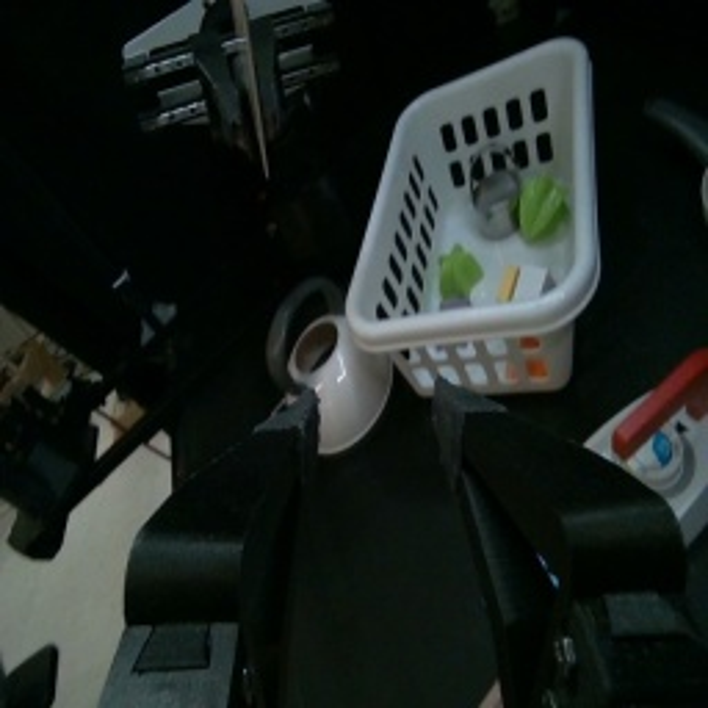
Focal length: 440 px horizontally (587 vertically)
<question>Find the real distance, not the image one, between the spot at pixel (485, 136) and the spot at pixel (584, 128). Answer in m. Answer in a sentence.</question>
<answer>I'd say 0.147 metres.</answer>
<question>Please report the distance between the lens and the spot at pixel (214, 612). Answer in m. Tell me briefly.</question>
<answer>Close to 0.070 metres.</answer>
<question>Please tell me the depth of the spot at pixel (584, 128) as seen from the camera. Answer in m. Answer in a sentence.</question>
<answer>The camera is 0.331 metres from the spot at pixel (584, 128).</answer>
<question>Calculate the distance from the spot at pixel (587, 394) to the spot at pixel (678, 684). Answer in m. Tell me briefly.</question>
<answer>Somewhere around 0.307 metres.</answer>
